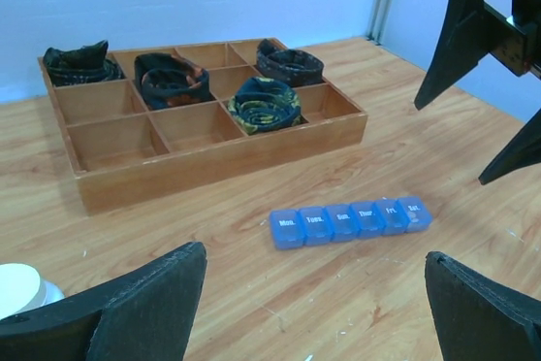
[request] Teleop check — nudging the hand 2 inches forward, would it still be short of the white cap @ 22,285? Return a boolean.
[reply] false
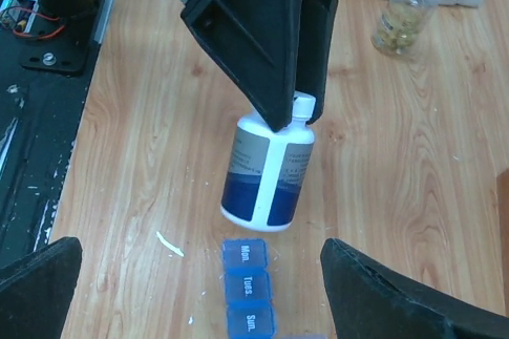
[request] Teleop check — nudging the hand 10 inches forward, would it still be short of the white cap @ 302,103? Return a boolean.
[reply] false
